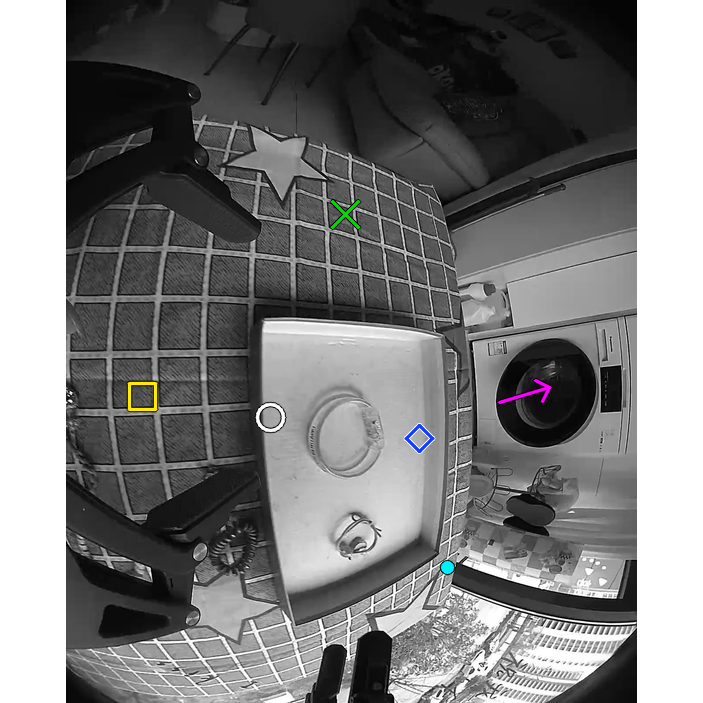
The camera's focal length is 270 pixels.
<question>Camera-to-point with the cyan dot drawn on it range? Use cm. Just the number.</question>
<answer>33.1</answer>
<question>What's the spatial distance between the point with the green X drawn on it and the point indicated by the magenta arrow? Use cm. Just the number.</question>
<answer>113.9</answer>
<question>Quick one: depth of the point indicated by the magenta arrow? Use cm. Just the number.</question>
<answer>89.8</answer>
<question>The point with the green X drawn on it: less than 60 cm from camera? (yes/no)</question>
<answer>yes</answer>
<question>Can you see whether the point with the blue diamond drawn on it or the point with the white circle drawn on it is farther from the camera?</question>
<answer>point with the blue diamond drawn on it</answer>
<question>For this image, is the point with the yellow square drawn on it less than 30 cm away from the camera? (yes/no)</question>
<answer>yes</answer>
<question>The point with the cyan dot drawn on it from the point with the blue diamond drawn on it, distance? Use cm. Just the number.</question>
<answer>28.3</answer>
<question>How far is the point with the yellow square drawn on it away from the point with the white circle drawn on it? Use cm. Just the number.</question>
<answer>10.6</answer>
